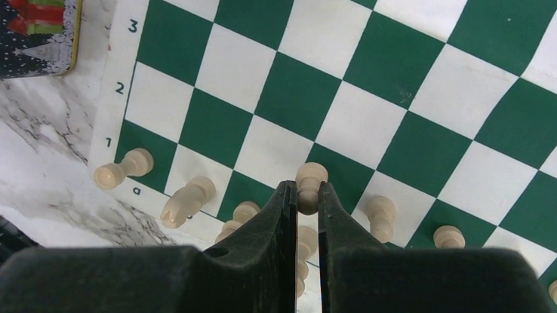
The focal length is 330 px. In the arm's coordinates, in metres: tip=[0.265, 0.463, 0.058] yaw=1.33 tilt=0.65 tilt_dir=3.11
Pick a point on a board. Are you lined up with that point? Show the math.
Board: pixel (433, 77)
Where the gripper would land if it went straight down: (322, 165)
Offset right in the image: about 0.056 m
Offset up in the image: about 0.049 m
Image right, in the arm's axes = (cos(yaw), sin(yaw)) = (cos(1.33), sin(1.33)) = (0.238, 0.971)
Image up, in the arm's axes = (-sin(yaw), cos(yaw)) = (-0.971, 0.238)
Move = offset right * image right + offset up * image up = 0.056 * (0.238, 0.971) + 0.049 * (-0.971, 0.238) = (-0.034, 0.066) m
Target = tip + move = (0.265, 0.463) + (-0.034, 0.066) = (0.231, 0.529) m
Length of the move = sqrt((-0.034)^2 + 0.066^2) = 0.074 m
Lined up (within 0.02 m)? 0.074 >= 0.02, so no
